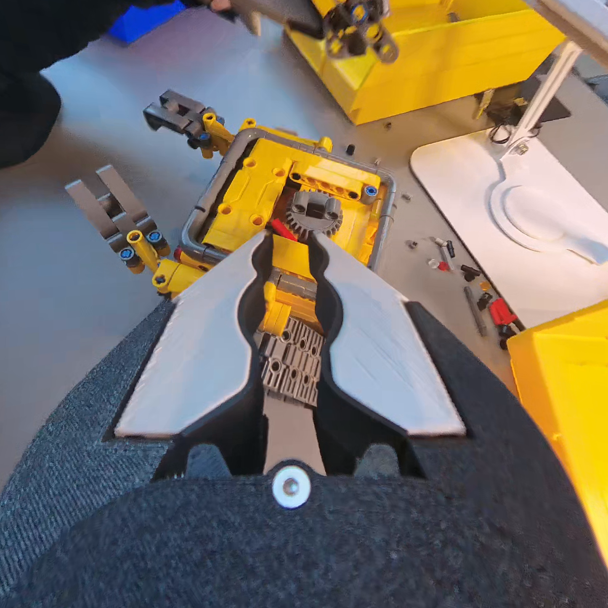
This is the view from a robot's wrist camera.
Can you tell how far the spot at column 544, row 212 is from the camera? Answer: 32.5 cm.
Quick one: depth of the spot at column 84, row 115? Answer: 30.6 cm.
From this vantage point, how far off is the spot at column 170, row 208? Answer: 28.3 cm.
